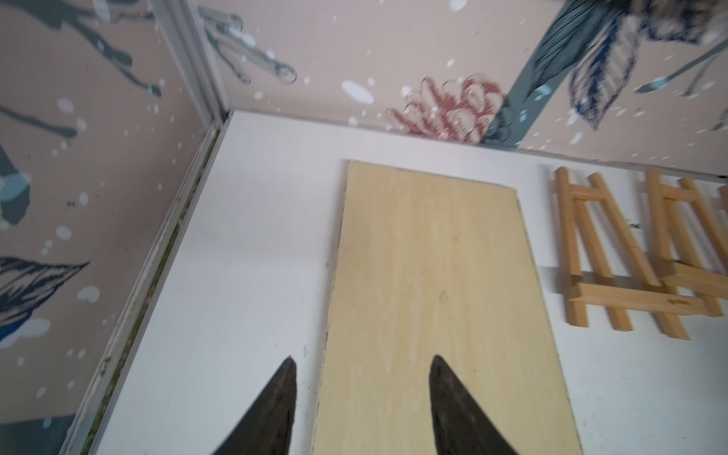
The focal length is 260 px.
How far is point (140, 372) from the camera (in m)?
0.28
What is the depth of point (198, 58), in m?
0.42
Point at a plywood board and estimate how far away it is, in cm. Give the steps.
Pixel: (436, 289)
Edges: (329, 309), (545, 309)
Apparent size = 545 - 329 = 216 px
Physical size ≈ 29.6 cm
Distance = focal length * physical size / apparent size = 260 * 29.6 / 216 = 35.6 cm
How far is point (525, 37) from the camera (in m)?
0.40
